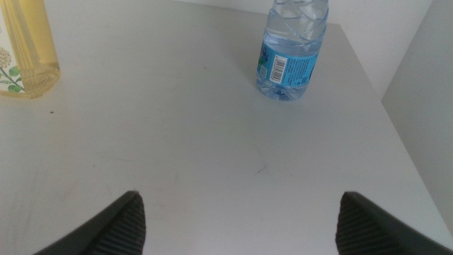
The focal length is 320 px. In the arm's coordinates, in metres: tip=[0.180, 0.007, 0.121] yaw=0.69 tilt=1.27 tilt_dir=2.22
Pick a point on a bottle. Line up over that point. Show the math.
Bottle: at (294, 31)
Where the gripper would land: below the image
Error right in the image ≈ 0.067 m
Error up in the image ≈ 0.253 m
Image right, in the arm's axes = (cos(yaw), sin(yaw)) = (cos(0.69), sin(0.69)) = (0.771, 0.637)
Image up, in the arm's axes = (-sin(yaw), cos(yaw)) = (-0.637, 0.771)
Move = error right · image right + error up · image up = 0.067 · (0.771, 0.637) + 0.253 · (-0.637, 0.771) = (-0.110, 0.238) m
Goal = tip + move = (0.180, 0.007) + (-0.110, 0.238) = (0.070, 0.245) m
Distance to move = √((-0.110)² + 0.238²) = 0.262 m
Lined up before moving (within 0.02 m)? 0.262 ≥ 0.02, so no
